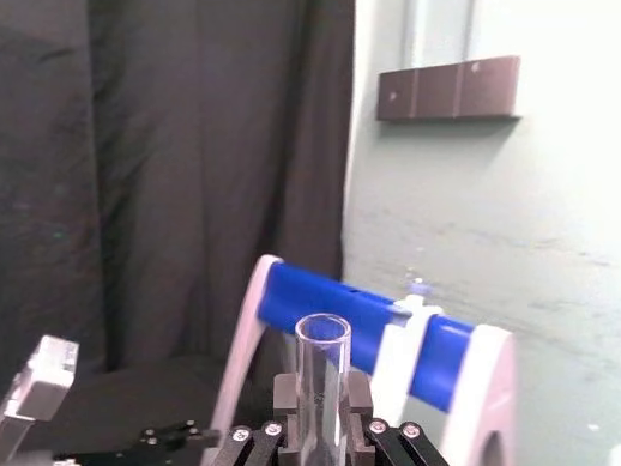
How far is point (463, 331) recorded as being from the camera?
37.6 cm

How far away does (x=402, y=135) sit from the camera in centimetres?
91.4

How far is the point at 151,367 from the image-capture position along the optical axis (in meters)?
0.851

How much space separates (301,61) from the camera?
2.980 ft

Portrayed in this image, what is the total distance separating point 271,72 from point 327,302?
21.73 inches

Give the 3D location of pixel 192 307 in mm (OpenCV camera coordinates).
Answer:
(-229, 144, 901)

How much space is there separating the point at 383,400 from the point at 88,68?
2.062 feet

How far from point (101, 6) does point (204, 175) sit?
310 millimetres

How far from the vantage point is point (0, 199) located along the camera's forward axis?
0.657 metres

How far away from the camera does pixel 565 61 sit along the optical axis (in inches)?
27.14

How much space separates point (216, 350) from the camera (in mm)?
950

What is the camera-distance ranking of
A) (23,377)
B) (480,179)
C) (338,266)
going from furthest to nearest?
(338,266) → (480,179) → (23,377)

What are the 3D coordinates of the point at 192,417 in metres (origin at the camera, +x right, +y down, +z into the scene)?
(-0.181, 0.283, 0.708)

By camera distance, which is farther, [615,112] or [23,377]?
[615,112]

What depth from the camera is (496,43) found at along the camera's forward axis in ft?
2.498

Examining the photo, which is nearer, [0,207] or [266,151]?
[0,207]

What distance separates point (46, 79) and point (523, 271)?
0.774 metres

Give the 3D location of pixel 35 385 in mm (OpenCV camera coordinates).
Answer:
(-176, 97, 289)

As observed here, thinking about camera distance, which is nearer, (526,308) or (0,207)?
(0,207)

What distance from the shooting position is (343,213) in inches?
41.15

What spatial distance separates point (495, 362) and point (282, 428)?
0.257 metres

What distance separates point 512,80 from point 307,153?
0.398 m

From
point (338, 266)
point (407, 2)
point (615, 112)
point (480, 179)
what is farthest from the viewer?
point (338, 266)
